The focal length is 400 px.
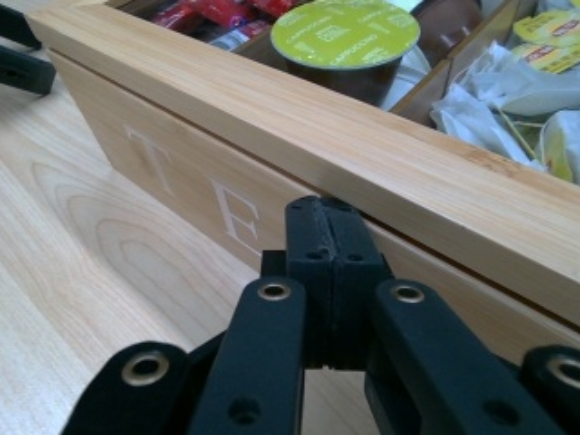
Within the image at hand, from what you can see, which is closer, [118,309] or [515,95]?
[515,95]

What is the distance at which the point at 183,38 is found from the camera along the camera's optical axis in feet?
0.43

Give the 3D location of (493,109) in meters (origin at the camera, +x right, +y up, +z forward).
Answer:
(0.067, 0.036, 0.130)

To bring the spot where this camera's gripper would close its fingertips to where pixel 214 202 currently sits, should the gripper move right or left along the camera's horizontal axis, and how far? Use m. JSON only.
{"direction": "left", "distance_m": 0.038}

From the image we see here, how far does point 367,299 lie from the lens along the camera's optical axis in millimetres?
74

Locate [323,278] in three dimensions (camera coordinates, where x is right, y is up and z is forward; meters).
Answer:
(0.006, -0.011, 0.074)

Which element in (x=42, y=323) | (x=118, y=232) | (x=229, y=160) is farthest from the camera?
(x=118, y=232)

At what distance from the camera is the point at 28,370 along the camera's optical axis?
0.515ft

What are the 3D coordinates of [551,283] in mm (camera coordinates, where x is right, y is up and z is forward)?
(48, -12, 73)

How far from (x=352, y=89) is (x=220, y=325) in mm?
105

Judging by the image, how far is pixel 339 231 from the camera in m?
0.08

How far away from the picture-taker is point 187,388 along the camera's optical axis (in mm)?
57

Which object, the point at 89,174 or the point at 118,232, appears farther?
the point at 89,174

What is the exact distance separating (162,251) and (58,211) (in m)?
0.07

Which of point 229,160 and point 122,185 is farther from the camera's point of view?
point 122,185

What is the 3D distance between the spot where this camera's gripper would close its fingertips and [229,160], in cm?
3.8

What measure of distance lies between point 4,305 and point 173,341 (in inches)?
3.35

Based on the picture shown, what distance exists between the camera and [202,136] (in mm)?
127

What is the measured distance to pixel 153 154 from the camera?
168 millimetres

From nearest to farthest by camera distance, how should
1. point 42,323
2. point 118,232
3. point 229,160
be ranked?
point 229,160 → point 42,323 → point 118,232

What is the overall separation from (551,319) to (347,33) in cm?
10.8

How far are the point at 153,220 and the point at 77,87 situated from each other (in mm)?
71

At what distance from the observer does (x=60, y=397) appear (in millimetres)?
149

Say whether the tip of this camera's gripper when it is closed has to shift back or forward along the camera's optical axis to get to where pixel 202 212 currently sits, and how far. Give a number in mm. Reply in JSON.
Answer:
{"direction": "forward", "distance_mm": 62}

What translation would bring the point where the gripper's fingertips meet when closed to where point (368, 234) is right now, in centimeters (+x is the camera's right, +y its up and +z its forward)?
(0.8, 0.3, -3.4)

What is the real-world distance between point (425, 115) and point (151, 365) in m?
0.12

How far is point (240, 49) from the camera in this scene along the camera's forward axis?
15.7 centimetres
